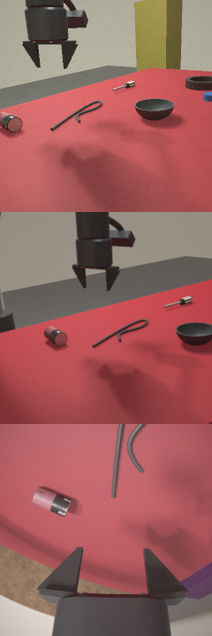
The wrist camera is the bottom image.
The camera sees the point at x=38, y=485 at a depth of nine inches.
Between the point at x=165, y=562 and the battery @ x=51, y=501, the lens is nearest to the battery @ x=51, y=501.
The point at x=3, y=523 and the battery @ x=51, y=501 are eight inches apart.
